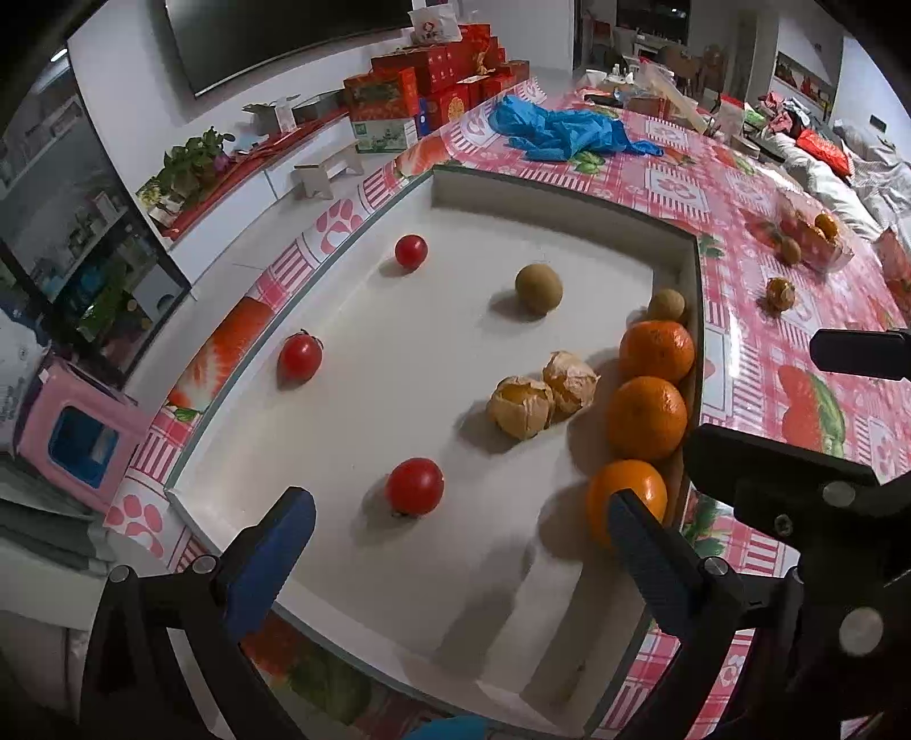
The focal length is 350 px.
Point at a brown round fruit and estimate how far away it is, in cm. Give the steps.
Position in the image: (539, 286)
Opposite edges: (521, 269), (557, 305)
Size in pixels = √((557 − 521)² + (305 − 269)²) = 51 px
True size ≈ 2.8 cm
Depth = focal length × true size ÷ size in pixels = 350 × 2.8 ÷ 51 = 19.2 cm
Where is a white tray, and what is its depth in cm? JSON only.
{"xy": [488, 605], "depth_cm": 12.6}
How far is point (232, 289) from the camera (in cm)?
106.5
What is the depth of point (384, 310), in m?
0.206
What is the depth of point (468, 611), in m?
0.125
